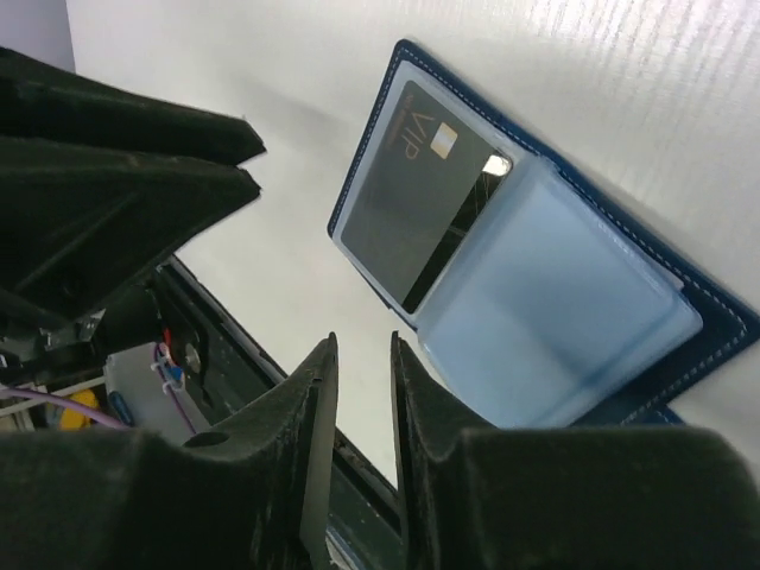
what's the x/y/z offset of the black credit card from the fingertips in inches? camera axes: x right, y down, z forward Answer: (1.0, -2.5, 1.3)
